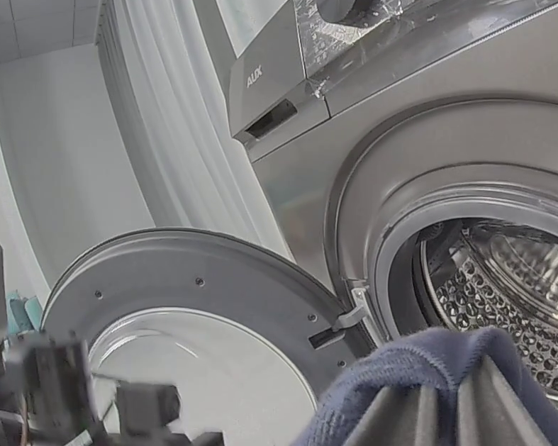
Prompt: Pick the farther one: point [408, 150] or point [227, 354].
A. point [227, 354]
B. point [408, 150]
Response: A

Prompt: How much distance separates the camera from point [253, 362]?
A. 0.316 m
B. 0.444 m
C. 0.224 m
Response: B

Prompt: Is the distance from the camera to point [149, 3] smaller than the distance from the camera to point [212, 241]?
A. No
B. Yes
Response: A

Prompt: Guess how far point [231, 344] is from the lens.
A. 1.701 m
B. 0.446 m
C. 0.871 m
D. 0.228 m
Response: B

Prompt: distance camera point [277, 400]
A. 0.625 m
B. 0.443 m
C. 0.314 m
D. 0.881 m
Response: B

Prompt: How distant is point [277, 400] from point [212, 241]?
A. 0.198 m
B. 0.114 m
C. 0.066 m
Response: A

